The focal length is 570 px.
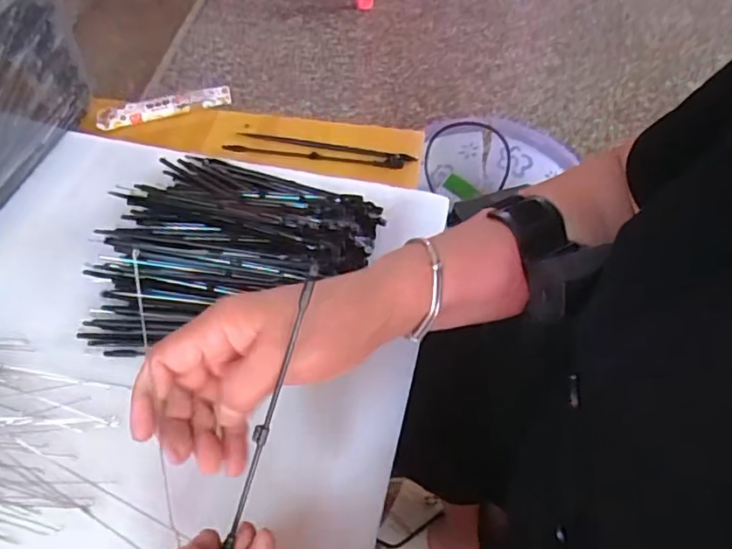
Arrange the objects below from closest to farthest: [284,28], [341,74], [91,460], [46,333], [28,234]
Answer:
[91,460]
[46,333]
[28,234]
[341,74]
[284,28]

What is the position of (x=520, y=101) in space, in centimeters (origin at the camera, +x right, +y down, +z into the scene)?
(36.2, -40.4, 133.9)

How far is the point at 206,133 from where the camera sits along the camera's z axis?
1.860ft

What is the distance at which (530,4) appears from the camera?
1.530m

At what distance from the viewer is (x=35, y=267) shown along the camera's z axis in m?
0.452

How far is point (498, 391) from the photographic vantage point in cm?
47.2

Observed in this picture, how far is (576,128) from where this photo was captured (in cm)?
128.7

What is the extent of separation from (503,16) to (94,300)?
1.428m

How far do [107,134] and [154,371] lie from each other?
14.02 inches

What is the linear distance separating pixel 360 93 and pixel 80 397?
111.2 cm

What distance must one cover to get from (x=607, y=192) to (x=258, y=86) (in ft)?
3.873

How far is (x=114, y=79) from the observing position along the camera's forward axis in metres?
1.569

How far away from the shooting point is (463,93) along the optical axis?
4.442ft

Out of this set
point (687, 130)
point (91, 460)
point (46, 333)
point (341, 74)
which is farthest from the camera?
point (341, 74)

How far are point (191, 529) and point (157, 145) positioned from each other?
1.157 feet

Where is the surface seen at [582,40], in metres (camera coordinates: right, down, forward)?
(0.560, -0.603, 1.478)

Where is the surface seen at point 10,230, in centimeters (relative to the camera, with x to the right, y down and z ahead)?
(-30.0, -3.7, 48.2)

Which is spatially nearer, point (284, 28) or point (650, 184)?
point (650, 184)

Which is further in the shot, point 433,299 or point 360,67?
point 360,67

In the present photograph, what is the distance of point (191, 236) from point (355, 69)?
1085mm

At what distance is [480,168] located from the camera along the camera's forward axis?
873 millimetres

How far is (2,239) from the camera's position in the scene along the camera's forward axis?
1.556 ft

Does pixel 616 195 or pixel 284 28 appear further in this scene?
pixel 284 28
